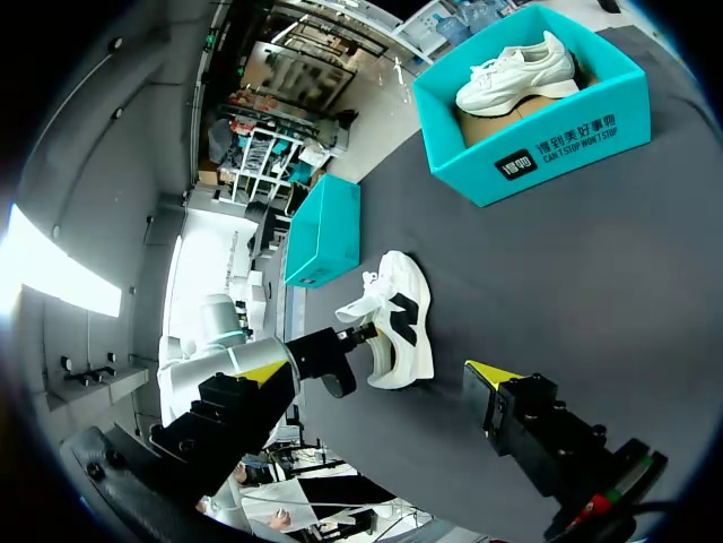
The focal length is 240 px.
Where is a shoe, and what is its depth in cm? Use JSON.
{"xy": [395, 302], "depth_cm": 44.8}
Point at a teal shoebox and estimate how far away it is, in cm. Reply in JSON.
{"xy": [493, 158], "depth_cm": 26.8}
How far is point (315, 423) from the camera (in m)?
0.85
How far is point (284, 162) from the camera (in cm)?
334.0
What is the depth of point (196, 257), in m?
3.67
